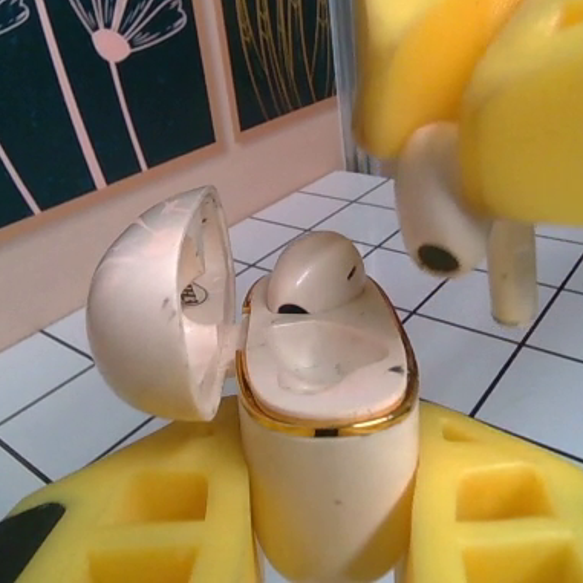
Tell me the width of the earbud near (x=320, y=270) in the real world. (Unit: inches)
0.5 in

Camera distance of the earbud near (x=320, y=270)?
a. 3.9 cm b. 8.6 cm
b. 8.6 cm

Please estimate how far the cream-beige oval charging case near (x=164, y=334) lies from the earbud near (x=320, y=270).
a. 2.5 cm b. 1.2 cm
a. 2.5 cm

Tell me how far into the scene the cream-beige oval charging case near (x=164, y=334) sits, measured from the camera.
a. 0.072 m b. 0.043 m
a. 0.072 m

